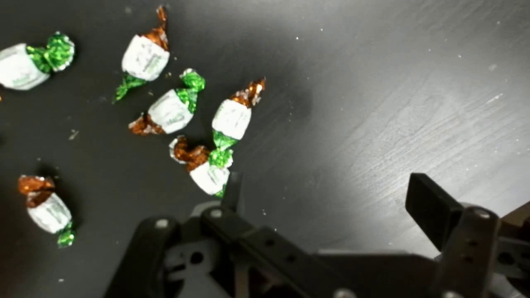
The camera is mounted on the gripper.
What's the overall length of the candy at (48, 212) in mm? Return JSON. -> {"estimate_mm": 55}
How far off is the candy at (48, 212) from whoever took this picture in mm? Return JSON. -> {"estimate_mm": 194}
